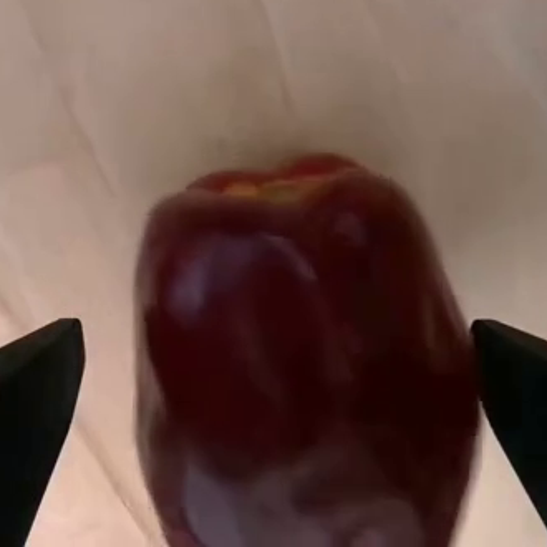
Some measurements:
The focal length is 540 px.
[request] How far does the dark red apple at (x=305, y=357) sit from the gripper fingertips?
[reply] 0.024m, roughly.
